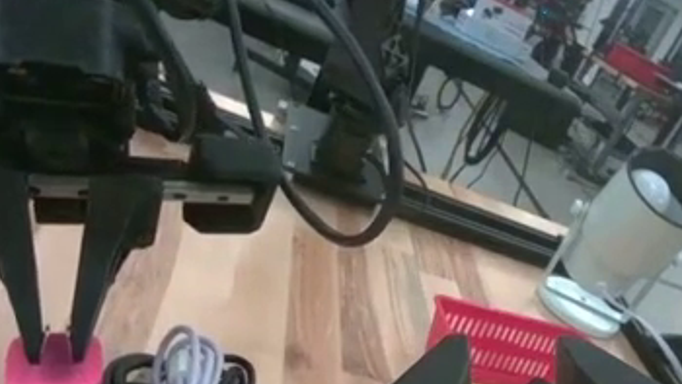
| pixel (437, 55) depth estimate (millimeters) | 1207 |
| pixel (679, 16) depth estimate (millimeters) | 4484 |
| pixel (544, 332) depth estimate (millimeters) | 517 |
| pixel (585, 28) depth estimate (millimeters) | 4701 |
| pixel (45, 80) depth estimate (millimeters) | 274 |
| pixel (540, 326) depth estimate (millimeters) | 515 |
